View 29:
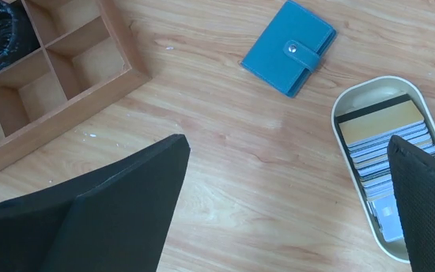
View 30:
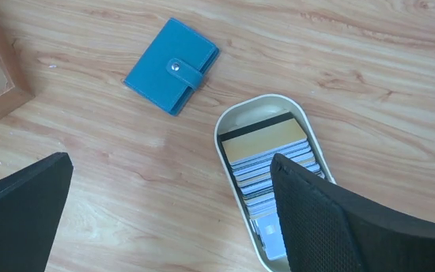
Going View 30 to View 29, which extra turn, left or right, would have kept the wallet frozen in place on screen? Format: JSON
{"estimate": "right"}
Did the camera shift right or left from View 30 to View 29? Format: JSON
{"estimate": "left"}
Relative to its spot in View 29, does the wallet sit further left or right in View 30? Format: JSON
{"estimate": "left"}
